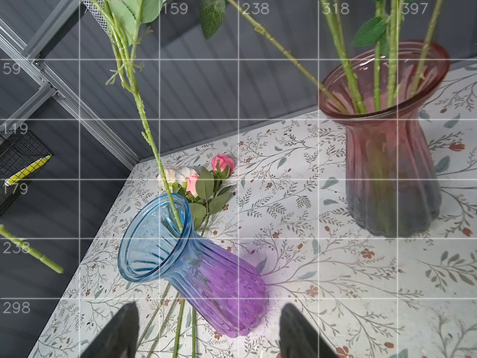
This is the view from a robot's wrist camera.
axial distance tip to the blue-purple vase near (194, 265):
5.3 inches.
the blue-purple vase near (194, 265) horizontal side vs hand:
Left.
